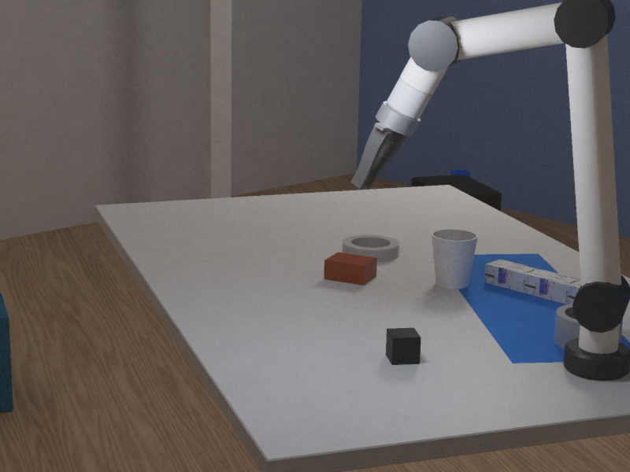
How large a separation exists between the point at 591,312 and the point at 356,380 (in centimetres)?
35.0

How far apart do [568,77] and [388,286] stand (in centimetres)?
60.6

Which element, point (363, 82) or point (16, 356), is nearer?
point (16, 356)

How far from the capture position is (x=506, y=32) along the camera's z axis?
1729 millimetres

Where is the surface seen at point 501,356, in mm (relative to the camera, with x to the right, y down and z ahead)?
(282, 183, 1867)

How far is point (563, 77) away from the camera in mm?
5572

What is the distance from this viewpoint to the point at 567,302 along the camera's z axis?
83.14 inches

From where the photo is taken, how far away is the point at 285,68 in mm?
6131

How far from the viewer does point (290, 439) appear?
156.6cm

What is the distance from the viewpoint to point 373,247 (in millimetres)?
2425

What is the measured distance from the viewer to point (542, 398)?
1.713m

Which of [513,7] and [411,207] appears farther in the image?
[513,7]

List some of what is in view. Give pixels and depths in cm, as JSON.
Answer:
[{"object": "cube", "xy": [403, 346], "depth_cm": 181.8}]

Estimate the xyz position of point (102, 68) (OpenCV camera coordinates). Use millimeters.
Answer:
(-927, -734, 5388)

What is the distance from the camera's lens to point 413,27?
20.249ft

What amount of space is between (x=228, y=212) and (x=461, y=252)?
68.9cm

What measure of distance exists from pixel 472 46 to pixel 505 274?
0.562 m

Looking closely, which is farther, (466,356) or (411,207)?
(411,207)
